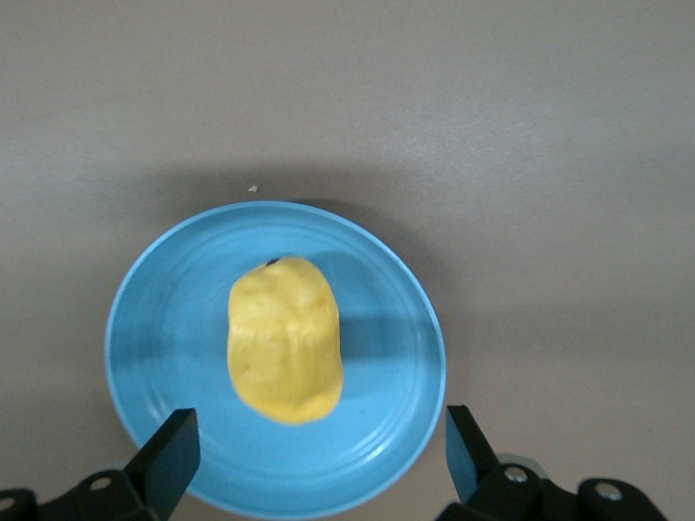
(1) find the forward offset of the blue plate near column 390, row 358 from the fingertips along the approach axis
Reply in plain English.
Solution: In the gripper's forward direction, the gap from the tips to the blue plate near column 390, row 358 measures 8.8cm.
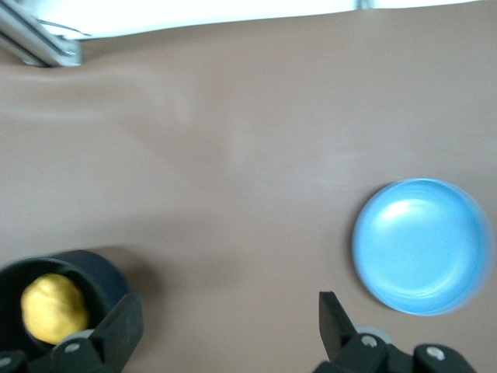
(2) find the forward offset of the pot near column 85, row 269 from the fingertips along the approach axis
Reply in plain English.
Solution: In the gripper's forward direction, the gap from the tips to the pot near column 85, row 269 measures 20.6cm.
